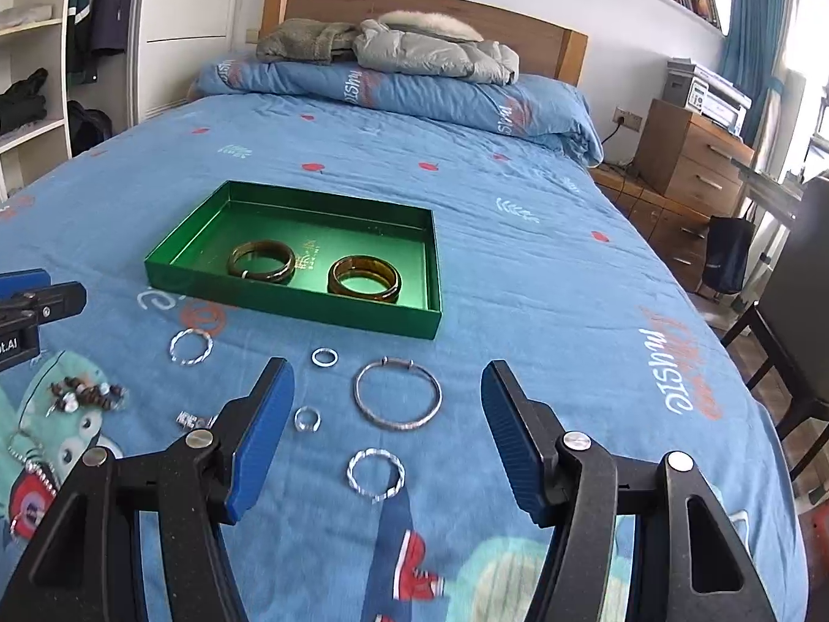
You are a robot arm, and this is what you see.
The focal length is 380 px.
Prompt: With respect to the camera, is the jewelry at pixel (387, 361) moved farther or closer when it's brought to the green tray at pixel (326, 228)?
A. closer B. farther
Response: B

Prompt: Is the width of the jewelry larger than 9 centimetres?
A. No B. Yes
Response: A

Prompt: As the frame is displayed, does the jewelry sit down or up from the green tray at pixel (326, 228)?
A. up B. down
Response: B

